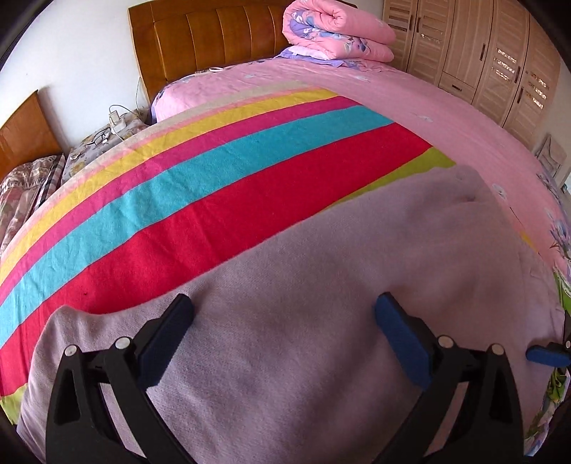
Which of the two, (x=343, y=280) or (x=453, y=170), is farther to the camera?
(x=453, y=170)

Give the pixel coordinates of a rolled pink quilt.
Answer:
(335, 28)

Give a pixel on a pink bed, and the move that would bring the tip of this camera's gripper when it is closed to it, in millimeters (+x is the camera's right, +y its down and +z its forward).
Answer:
(445, 118), offset (608, -472, 447)

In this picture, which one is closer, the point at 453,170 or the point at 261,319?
the point at 261,319

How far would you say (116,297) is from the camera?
0.115m

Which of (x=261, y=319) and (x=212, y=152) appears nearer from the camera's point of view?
(x=261, y=319)

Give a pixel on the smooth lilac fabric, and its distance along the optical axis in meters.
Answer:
[321, 285], 0.109 meters

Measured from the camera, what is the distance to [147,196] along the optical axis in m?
0.170

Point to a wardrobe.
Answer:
(500, 60)

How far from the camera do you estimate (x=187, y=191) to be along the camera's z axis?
171 millimetres

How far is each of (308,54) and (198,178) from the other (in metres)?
1.217

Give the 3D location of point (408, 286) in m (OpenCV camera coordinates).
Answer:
(0.066, 0.028, 0.103)

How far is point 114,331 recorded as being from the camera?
0.293 feet

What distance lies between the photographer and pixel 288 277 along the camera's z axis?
0.112 meters

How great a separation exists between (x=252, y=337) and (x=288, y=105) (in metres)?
0.292

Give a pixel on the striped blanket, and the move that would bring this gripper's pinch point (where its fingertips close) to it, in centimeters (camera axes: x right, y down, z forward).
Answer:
[213,199], offset (-5.5, -6.2, 3.5)

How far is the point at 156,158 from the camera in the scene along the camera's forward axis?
0.203 m

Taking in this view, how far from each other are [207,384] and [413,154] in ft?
0.923

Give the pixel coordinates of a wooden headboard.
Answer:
[213, 39]

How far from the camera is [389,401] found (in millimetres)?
68

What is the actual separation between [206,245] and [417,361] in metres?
0.136

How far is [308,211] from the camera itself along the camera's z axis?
0.159 meters

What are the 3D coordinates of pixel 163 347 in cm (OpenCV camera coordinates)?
(-5.2, 4.9, 7.5)
